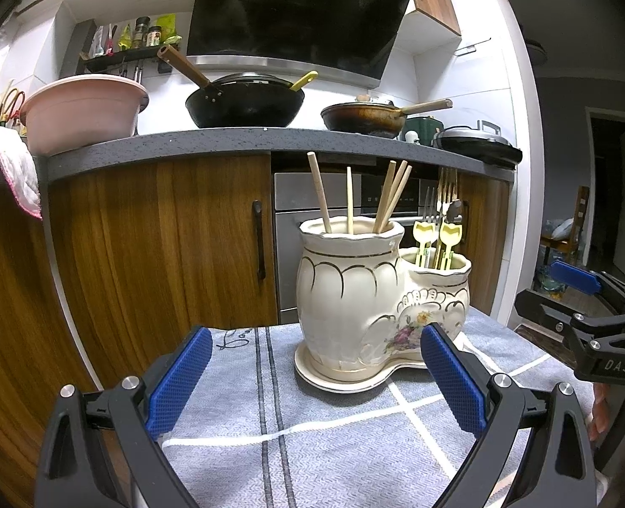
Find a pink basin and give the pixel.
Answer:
(81, 110)

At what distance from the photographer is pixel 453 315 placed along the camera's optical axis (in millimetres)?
204

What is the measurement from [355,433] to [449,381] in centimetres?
14.3

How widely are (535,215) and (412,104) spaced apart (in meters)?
0.897

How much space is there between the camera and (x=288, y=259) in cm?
53.0

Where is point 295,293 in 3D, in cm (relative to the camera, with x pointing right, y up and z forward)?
(-3.7, -8.6, 55.8)

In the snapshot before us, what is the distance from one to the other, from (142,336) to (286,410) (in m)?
0.403

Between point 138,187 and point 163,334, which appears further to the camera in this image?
point 163,334

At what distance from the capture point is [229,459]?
14.3cm

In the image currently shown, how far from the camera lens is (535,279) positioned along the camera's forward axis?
111.3 centimetres

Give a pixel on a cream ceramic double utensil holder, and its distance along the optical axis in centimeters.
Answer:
(360, 300), 17.9 centimeters

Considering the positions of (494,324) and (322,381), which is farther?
(494,324)

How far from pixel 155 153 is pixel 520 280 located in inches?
53.36

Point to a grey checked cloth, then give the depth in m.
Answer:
[317, 435], 0.172 m

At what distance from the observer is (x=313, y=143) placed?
1.519 feet

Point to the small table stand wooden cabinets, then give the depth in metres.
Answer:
[161,249], 0.419 metres

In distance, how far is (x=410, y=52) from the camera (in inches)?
44.47

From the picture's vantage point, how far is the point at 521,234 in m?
0.853

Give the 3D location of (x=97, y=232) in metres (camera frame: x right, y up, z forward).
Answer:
(-0.394, 0.040, 0.355)

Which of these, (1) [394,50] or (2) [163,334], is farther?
(1) [394,50]

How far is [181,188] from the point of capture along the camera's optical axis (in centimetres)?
41.0
